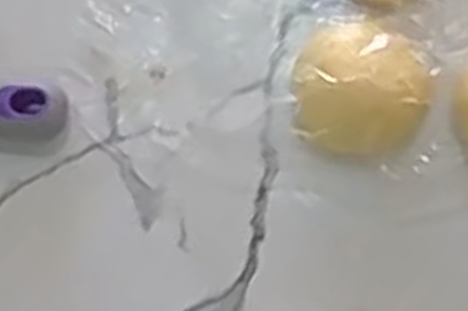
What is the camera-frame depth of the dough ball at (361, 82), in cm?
48.5
